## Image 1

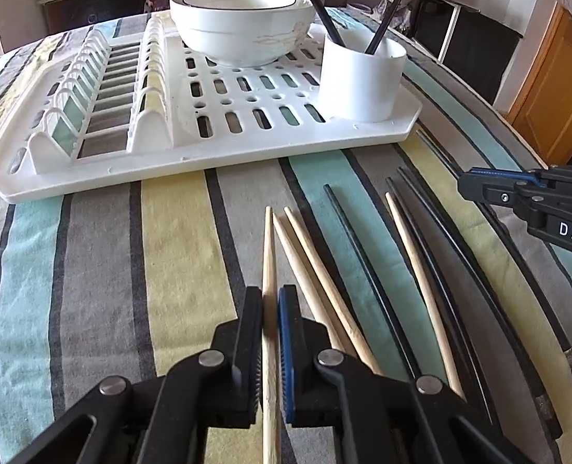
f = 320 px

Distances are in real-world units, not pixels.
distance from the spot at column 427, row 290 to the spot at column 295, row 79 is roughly 231mm
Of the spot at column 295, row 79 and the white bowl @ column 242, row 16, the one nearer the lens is the white bowl @ column 242, row 16.
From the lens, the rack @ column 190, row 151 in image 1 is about 204mm away.
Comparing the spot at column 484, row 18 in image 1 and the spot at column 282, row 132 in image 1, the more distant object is the spot at column 484, row 18 in image 1.
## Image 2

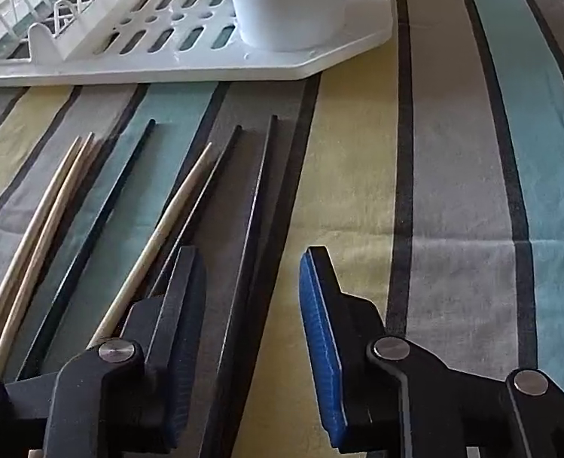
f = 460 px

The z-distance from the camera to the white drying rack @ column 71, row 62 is 282mm.
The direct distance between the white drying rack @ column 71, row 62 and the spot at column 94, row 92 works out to 37mm.
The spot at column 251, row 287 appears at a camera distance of 181mm.
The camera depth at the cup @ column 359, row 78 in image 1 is 215mm.
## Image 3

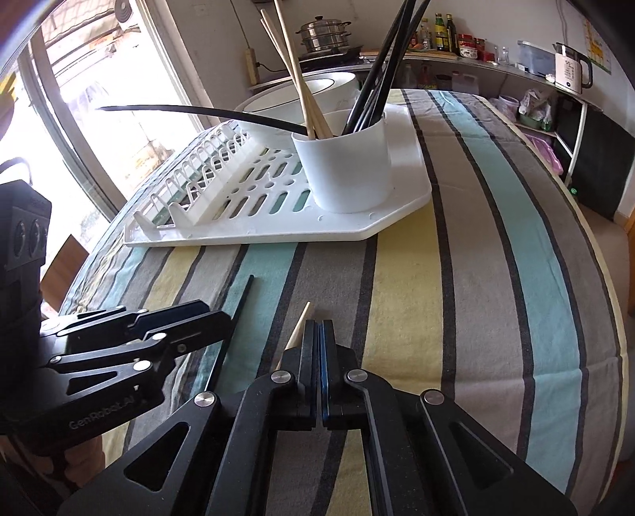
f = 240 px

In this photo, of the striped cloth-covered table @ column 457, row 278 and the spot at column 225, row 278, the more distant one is the spot at column 225, row 278.
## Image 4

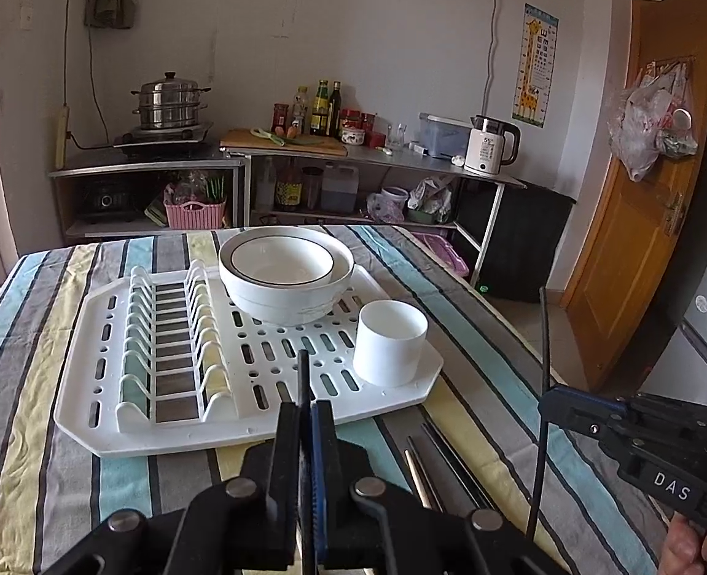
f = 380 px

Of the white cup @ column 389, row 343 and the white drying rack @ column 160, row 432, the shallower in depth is the white drying rack.
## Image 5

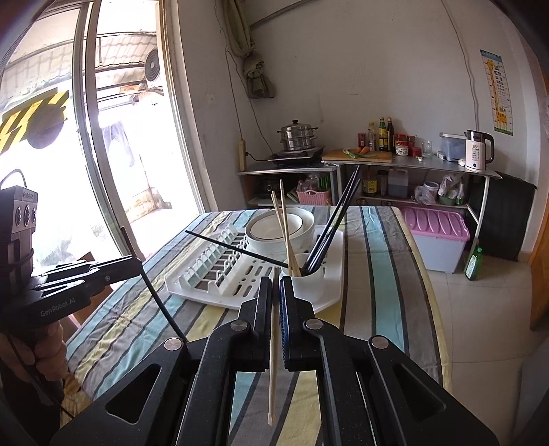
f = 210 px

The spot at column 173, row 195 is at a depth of 2944mm.
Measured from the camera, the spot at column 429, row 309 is 264mm away.
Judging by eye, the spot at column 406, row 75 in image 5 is 981mm from the camera.
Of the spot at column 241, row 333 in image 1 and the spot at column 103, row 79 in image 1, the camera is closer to the spot at column 241, row 333 in image 1.
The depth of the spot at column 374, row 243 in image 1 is 190mm.
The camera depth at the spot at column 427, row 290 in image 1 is 170mm.
